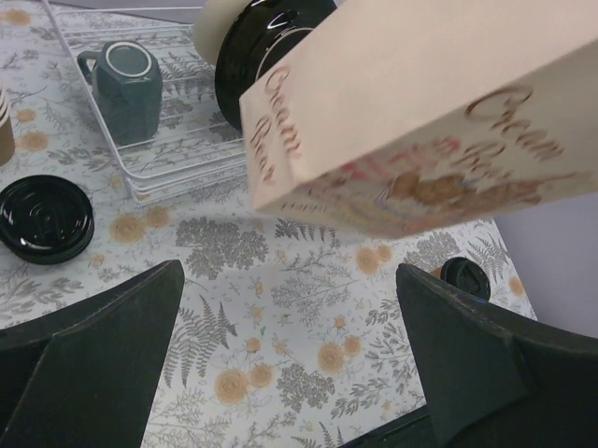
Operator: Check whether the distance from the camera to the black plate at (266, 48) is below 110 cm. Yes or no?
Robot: yes
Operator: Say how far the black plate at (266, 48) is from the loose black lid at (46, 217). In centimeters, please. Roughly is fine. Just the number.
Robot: 32
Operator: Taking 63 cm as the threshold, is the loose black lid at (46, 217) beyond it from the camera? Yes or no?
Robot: no
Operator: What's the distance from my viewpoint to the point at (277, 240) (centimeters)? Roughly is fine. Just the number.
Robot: 55
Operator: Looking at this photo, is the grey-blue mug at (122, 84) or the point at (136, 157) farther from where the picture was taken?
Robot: point at (136, 157)
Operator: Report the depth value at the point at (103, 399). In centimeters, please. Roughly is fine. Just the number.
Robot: 9
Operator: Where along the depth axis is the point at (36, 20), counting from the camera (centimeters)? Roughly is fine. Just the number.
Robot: 52
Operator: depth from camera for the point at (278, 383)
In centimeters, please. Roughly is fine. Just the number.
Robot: 48
